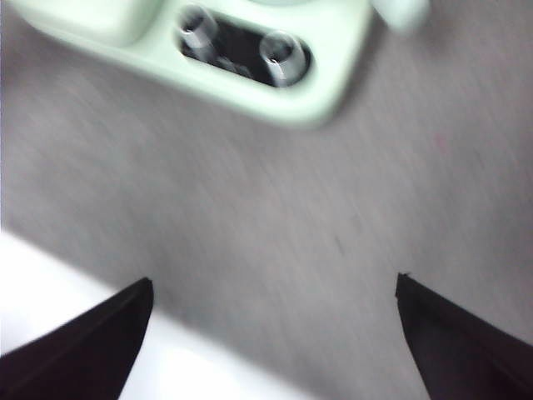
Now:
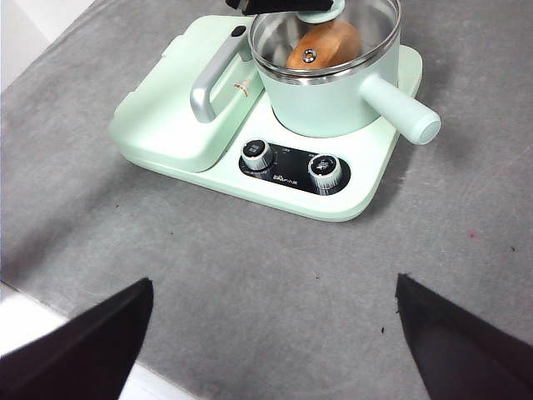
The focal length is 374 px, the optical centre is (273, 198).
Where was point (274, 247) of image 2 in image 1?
[225, 151]
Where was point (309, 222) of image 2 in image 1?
[265, 122]
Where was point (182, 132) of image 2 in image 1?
out of view
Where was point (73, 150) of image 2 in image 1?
out of view
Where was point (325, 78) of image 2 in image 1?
out of view
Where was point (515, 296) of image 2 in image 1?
[471, 211]
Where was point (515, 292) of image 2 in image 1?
[472, 208]
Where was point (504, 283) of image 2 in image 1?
[463, 198]
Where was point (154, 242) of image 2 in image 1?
[85, 138]
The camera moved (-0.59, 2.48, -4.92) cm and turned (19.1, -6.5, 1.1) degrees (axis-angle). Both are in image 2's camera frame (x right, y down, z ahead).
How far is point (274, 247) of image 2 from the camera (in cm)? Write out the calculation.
Same point in image 1: (225, 151)
Lens distortion: small
With the camera's turn undone = (225, 151) rotated by (-19.1, 6.5, -1.1) degrees = (268, 278)
Shift in y = 278 - 247 = 31 px
Pixels from centre = 278 - 198 = 80 px
Depth = (focal length * move down - pixels from centre * move ahead) / shift = (374 * 2.48 - 80 * (-4.92)) / 31 = (927.52 - (-393.6)) / 31 = 1321.12 / 31 = 42.6 cm
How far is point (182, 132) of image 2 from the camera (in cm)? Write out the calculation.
Same point in image 1: out of view, so can't triangulate
Depth ~ 44.9 cm
